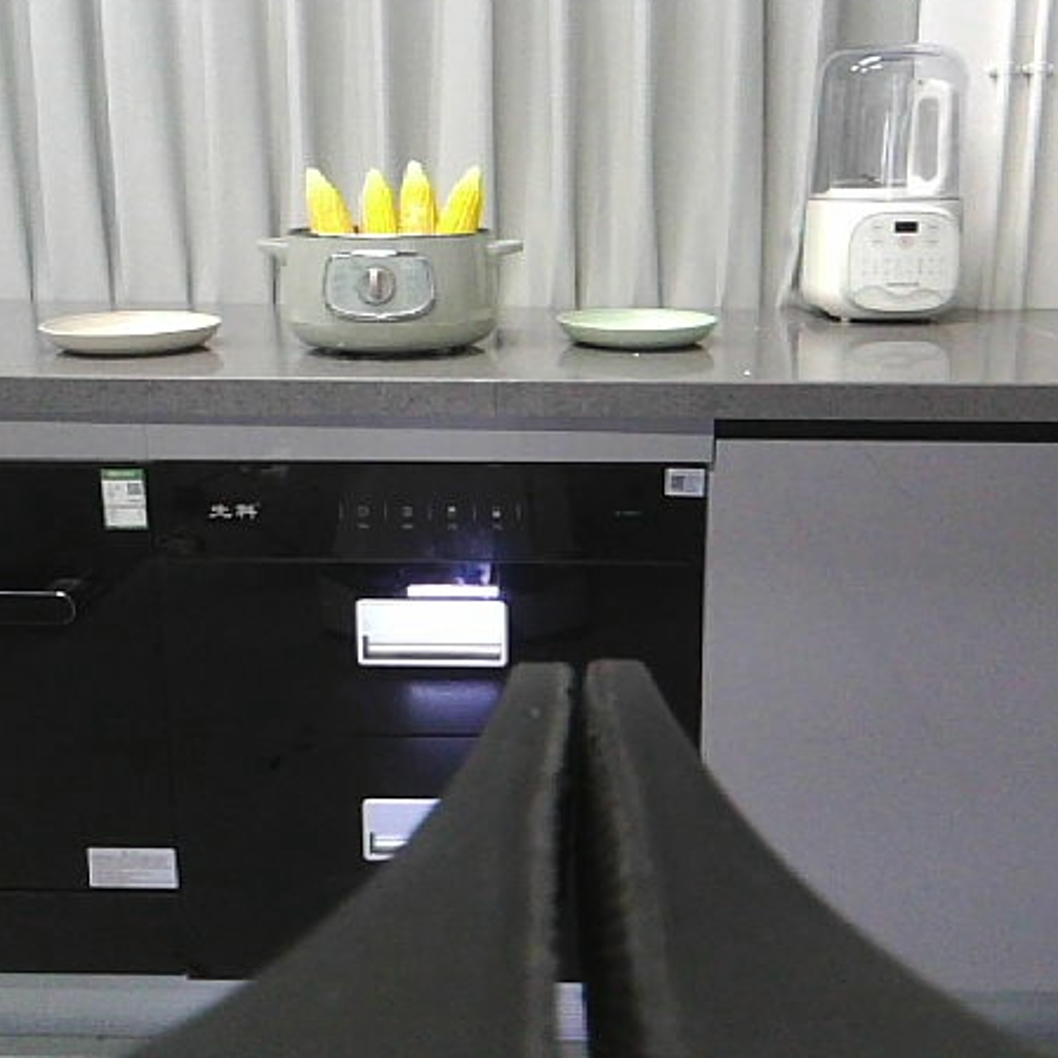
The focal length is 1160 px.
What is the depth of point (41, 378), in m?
1.19
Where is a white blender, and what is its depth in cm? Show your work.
Position in the image: (882, 199)
Endpoints: (877, 316), (891, 48)
Size in the image = sqrt((891 - 877)**2 + (316 - 48)**2) = 268 px
Actual size ~ 36.0 cm
Distance = focal length * actual size / size in the image = 1160 * 36.0 / 268 = 155.8 cm
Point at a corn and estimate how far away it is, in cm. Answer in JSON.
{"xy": [418, 196], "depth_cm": 143.6}
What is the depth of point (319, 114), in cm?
174.1
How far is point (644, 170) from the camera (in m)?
1.73
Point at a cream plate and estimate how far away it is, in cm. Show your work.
Position in the image: (632, 328)
Endpoints: (564, 327), (712, 327)
Size in the image = 712 - 564 = 148 px
Actual size ~ 17.6 cm
Distance = focal length * actual size / size in the image = 1160 * 17.6 / 148 = 137.9 cm
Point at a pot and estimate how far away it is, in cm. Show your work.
Position in the image: (397, 293)
Endpoints: (280, 290), (495, 293)
Size in the image = sqrt((495 - 280)**2 + (293 - 290)**2) = 215 px
Actual size ~ 24.2 cm
Distance = focal length * actual size / size in the image = 1160 * 24.2 / 215 = 130.6 cm
